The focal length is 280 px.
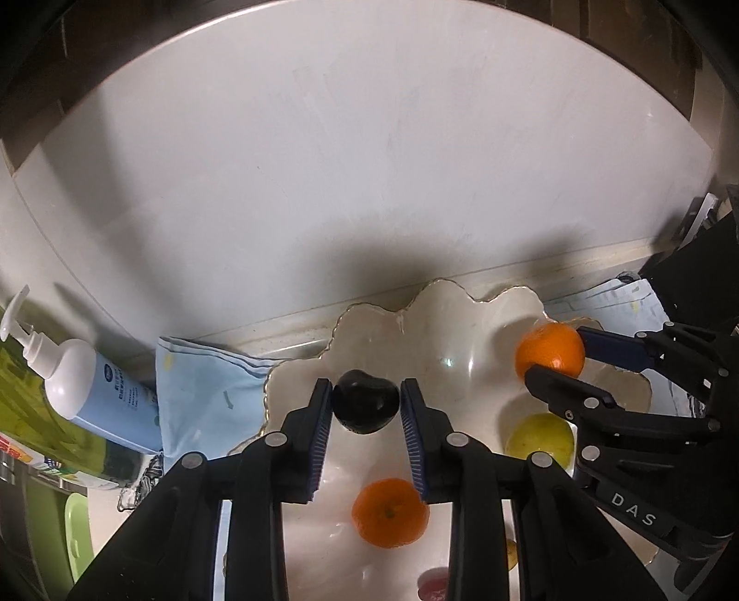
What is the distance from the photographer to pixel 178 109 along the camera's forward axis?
74 mm

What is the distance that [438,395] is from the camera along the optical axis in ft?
0.65

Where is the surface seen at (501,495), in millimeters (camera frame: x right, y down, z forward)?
(38, 50, 60)

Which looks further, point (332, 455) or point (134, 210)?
point (332, 455)

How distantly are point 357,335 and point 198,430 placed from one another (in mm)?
162

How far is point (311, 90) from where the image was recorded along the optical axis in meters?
0.09

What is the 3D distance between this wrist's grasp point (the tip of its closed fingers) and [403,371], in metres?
0.07

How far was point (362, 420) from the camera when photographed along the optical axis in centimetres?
10.8

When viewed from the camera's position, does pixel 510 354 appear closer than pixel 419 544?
No

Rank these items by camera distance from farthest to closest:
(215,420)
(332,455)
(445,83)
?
(215,420)
(332,455)
(445,83)

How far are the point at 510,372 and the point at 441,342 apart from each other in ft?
0.20

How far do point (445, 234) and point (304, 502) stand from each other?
0.16 metres

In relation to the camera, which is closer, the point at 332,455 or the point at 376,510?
the point at 376,510

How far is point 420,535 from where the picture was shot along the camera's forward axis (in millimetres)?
128

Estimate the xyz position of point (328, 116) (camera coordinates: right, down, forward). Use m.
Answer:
(-0.016, -0.084, 0.099)

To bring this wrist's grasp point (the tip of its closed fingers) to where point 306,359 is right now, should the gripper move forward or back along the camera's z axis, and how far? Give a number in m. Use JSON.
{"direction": "forward", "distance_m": 0.038}

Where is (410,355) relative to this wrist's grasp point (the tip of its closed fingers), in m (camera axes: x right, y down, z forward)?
(0.031, -0.006, 0.064)

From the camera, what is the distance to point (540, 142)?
122 millimetres

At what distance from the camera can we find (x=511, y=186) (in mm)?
147

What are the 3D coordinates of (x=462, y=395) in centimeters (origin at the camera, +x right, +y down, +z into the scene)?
(7.2, 6.0, 19.6)

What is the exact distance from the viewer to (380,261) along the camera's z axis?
0.18 m

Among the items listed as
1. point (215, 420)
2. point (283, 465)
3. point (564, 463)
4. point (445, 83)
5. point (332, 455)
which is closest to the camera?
point (283, 465)

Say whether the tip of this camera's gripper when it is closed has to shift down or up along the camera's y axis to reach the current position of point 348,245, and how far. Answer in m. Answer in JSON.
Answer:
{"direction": "up", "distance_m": 0.075}

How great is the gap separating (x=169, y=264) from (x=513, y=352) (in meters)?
0.24

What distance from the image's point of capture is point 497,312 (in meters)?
0.19

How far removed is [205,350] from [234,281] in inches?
2.49

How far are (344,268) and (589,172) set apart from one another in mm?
199
